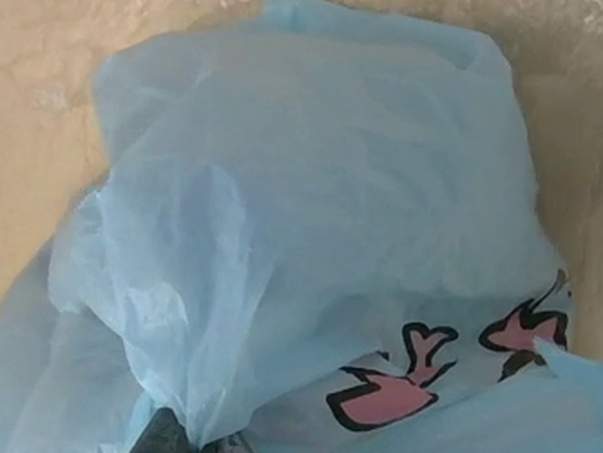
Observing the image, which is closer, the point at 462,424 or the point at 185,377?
the point at 185,377

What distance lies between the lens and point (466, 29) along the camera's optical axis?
0.241 meters

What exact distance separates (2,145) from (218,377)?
10.99 inches

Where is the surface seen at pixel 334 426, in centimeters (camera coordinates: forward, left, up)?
(15.7, -0.6, -4.0)

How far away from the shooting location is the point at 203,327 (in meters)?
0.130

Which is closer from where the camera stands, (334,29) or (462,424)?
(462,424)

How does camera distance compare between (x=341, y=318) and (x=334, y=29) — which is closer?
(x=341, y=318)

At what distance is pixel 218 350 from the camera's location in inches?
5.03

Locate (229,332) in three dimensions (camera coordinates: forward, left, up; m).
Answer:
(0.130, 0.012, -0.018)

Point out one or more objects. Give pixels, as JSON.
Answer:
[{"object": "plastic bag", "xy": [314, 245]}]

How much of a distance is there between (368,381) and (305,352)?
0.027 m

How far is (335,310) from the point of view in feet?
0.486

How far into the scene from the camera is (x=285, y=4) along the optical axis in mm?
266

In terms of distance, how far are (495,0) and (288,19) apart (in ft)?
0.209

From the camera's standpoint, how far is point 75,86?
1.091ft

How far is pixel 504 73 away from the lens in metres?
0.236

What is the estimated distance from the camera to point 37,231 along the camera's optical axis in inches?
14.59
